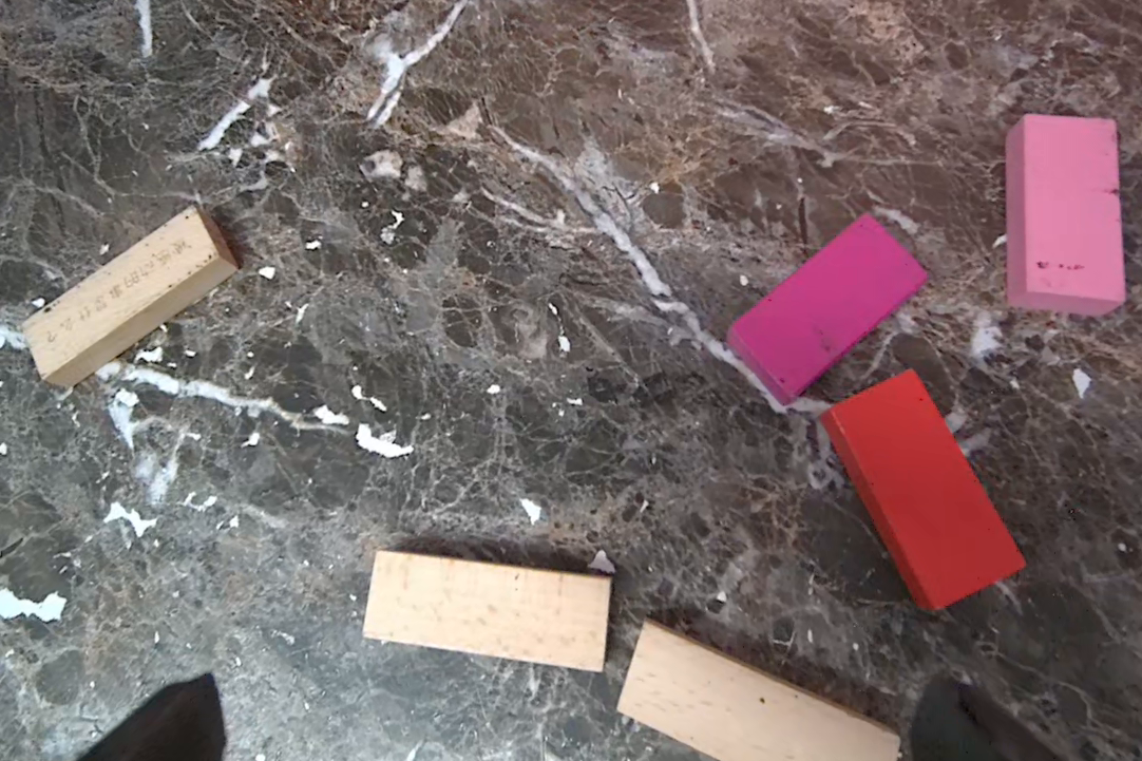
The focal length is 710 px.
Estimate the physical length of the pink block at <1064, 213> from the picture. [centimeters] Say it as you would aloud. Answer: Six centimetres.
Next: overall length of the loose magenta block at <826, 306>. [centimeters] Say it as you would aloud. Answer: Six centimetres.
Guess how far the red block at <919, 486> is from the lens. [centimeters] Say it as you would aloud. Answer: Twenty-one centimetres.
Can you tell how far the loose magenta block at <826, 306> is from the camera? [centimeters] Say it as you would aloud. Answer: Twenty-three centimetres.
